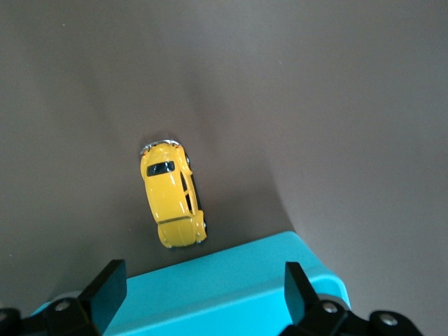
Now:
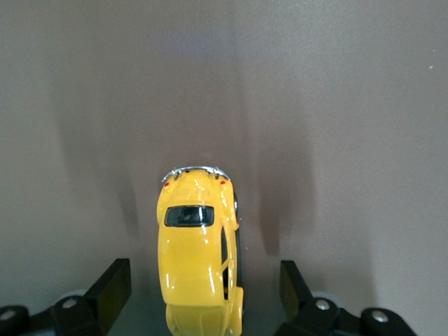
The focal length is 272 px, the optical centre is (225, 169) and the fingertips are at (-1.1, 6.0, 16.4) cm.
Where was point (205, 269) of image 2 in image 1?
[175, 196]
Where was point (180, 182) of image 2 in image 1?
[151, 152]
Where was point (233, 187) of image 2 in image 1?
[184, 149]
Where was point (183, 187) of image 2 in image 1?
[154, 154]
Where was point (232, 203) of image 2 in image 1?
[185, 159]
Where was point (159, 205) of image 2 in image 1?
[141, 165]
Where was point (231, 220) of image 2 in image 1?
[186, 168]
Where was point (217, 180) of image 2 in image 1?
[173, 147]
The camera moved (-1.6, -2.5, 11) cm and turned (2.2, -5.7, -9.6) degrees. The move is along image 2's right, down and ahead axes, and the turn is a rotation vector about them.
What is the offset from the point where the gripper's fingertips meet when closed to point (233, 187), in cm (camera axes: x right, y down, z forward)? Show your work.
In image 1: (184, 149)
Lens distortion: small
With the camera's turn undone = (184, 149) rotated by (-2.2, 5.7, 9.6) degrees = (214, 155)
Disparity in y = 155 − 187 = -32 px
Pixels from centre = 155 − 169 = -14 px
Depth = (focal length × move down − pixels from centre × move ahead) ÷ disparity = (272 × (-2.5) − (-14) × 11) ÷ (-32) = (-680 − (-154)) ÷ (-32) = -526 ÷ (-32) = 16.4 cm
Right of the camera = (x − centre x) × depth ÷ focal length = (233 − 225) × 16.4 ÷ 272 = 0.5 cm
Down from the camera = (y − centre y) × depth ÷ focal length = (187 − 169) × 16.4 ÷ 272 = 1.1 cm
Offset = (right, down, depth) − fingertips = (0.5, 1.1, 16.4) − (-1.1, 6.0, 16.4) = (1.6, -4.9, 0.0) cm
Between the fingers? no
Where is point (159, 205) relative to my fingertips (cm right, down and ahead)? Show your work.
In image 1: (141, 165)
Lens distortion: small
With the camera's turn undone = (141, 165) rotated by (-2.2, 5.7, 9.6) degrees = (171, 164)
Disparity in y = 164 − 205 = -41 px
Pixels from centre = 164 − 169 = -5 px
Depth = (focal length × move down − pixels from centre × move ahead) ÷ disparity = (272 × (-2.5) − (-5) × 11) ÷ (-41) = (-680 − (-55)) ÷ (-41) = -625 ÷ (-41) = 15.2 cm
Right of the camera = (x − centre x) × depth ÷ focal length = (159 − 225) × 15.2 ÷ 272 = -3.7 cm
Down from the camera = (y − centre y) × depth ÷ focal length = (205 − 169) × 15.2 ÷ 272 = 2.0 cm
Offset = (right, down, depth) − fingertips = (-3.7, 2.0, 15.2) − (-1.1, 6.0, 16.4) = (-2.6, -4.0, -1.2) cm
Between the fingers? no
